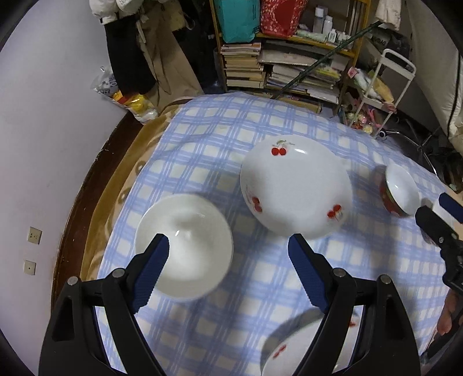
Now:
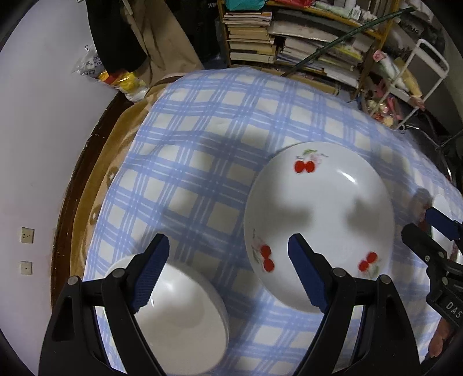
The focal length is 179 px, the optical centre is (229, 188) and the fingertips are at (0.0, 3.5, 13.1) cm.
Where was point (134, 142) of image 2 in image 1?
[159, 144]
